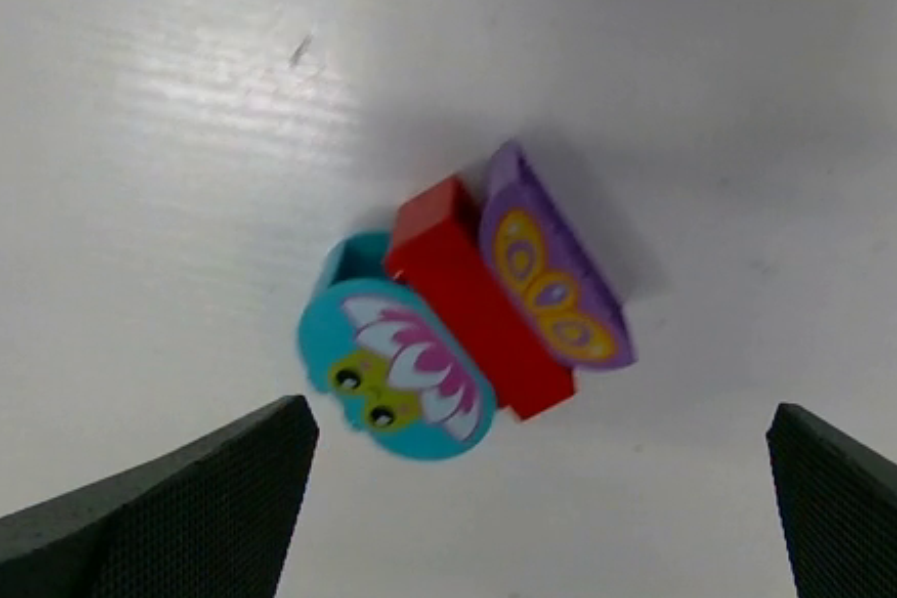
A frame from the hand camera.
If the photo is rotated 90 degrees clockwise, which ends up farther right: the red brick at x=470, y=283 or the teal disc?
the red brick
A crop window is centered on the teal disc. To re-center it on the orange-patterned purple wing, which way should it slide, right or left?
right
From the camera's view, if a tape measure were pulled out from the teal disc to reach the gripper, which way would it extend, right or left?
right
